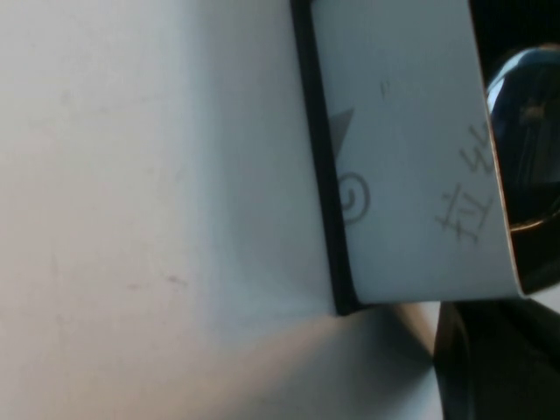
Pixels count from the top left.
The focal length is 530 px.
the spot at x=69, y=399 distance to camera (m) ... 0.096
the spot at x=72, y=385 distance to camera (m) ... 0.096
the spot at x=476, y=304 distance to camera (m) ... 0.100
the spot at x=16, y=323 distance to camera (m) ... 0.093
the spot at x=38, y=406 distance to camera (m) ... 0.093
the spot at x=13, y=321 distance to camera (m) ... 0.093
